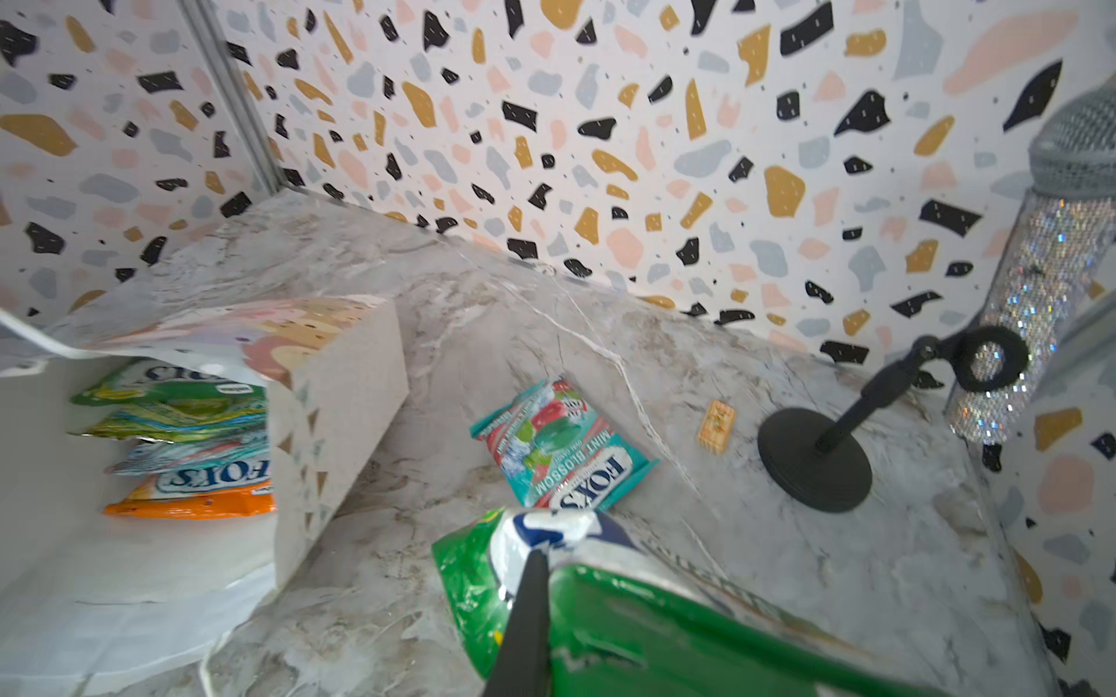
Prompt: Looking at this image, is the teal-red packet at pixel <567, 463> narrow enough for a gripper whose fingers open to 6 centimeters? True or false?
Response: false

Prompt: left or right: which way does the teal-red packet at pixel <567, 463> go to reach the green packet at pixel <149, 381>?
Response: left

